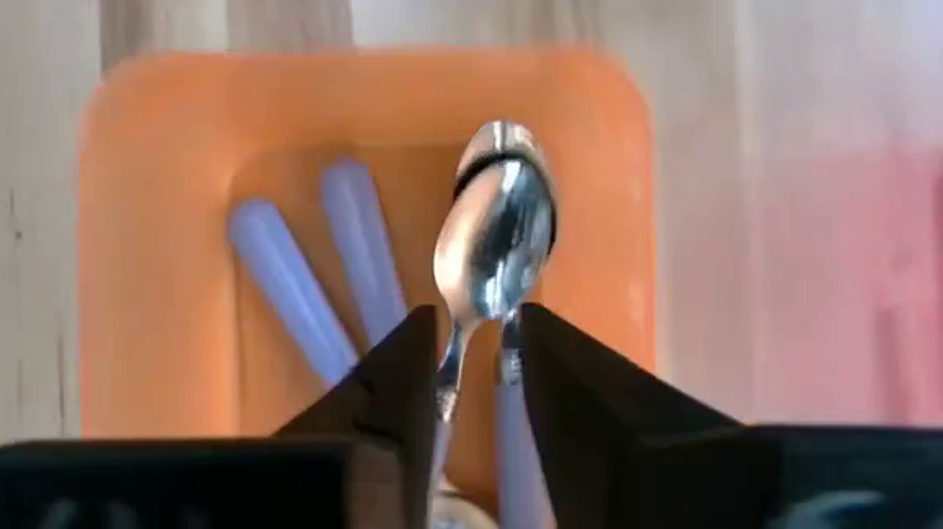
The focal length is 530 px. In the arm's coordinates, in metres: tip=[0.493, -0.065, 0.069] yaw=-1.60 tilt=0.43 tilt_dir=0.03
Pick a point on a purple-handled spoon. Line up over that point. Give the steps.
Purple-handled spoon: at (489, 252)
Going straight down, the gripper lands at: (474, 317)
Gap right in the picture ≈ 0.004 m
Gap up in the picture ≈ 0.017 m
Picture right, in the arm's axes = (cos(yaw), sin(yaw)) = (cos(-1.60), sin(-1.60)) = (-0.029, -1.000)
Picture up, in the arm's axes = (-sin(yaw), cos(yaw)) = (1.000, -0.029)
Move = gap right * picture right + gap up * picture up = 0.004 * (-0.029, -1.000) + 0.017 * (1.000, -0.029) = (0.017, -0.004) m
Target = tip + move = (0.493, -0.065) + (0.017, -0.004) = (0.510, -0.069) m
Distance to move = sqrt(0.017^2 + (-0.004)^2) = 0.017 m
Lined up to begin with (within 0.02 m)? 0.017 < 0.02, so yes
